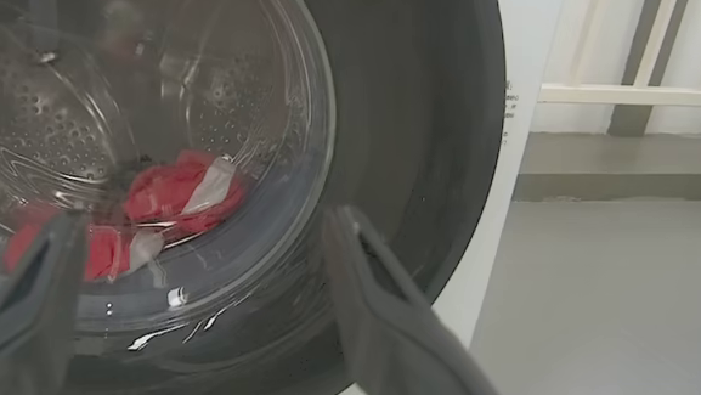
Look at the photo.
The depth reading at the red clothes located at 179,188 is 46 cm.
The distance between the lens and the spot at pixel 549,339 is 98 cm.
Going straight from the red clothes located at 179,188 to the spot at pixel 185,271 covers 7 cm.
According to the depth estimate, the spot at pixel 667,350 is 99 cm from the camera.
